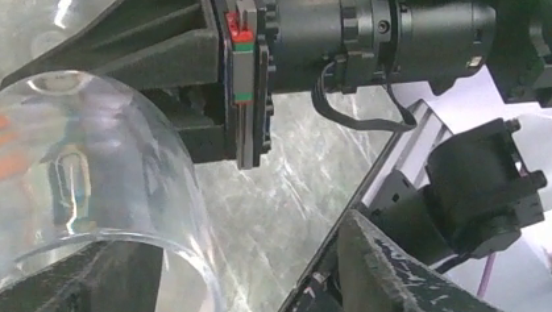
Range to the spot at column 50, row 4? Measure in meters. Roughly 0.402 m
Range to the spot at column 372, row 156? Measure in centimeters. Roughly 59.1 cm
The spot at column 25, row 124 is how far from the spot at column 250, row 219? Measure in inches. Roughly 10.6 in
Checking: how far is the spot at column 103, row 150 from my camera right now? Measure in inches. Roughly 6.3 in
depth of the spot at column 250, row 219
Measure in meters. Roughly 0.422 m
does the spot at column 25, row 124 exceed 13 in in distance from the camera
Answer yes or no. No
